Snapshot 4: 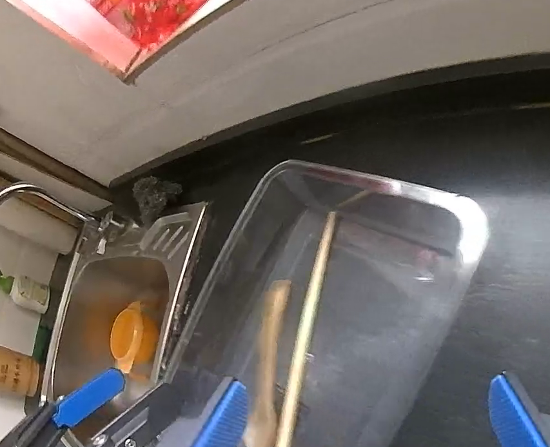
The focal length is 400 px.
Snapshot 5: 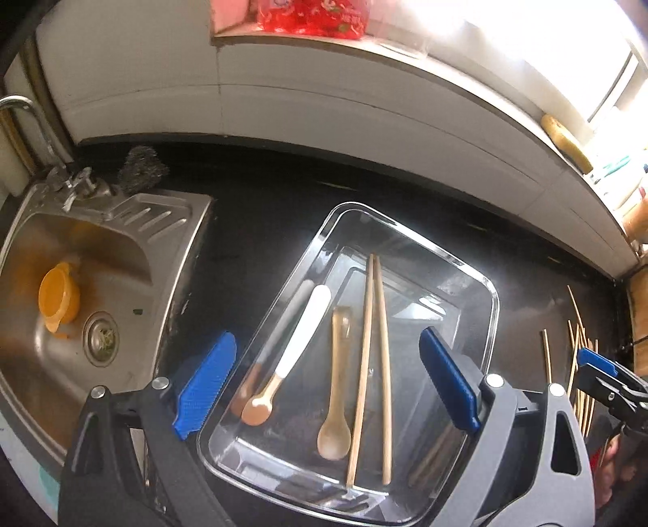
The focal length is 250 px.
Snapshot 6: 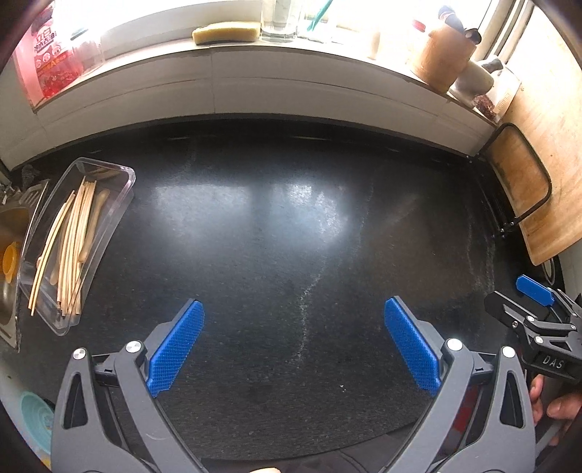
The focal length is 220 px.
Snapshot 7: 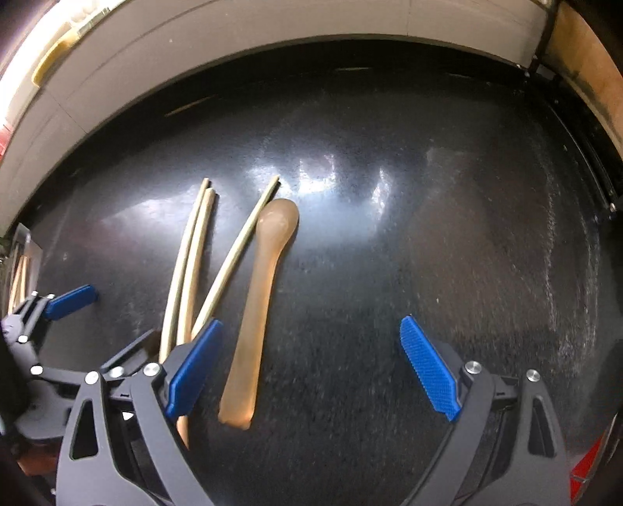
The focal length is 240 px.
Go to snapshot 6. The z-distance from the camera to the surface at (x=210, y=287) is 10.6 in.
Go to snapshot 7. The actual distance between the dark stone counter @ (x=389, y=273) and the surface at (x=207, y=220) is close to 5.2 in.
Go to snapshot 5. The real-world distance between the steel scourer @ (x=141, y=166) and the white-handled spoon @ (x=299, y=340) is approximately 10.6 in.
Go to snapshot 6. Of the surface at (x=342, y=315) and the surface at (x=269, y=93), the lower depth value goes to the surface at (x=342, y=315).
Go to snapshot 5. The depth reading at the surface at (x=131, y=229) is 9.3 in.
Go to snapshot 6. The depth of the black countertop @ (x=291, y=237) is 12.4 in.
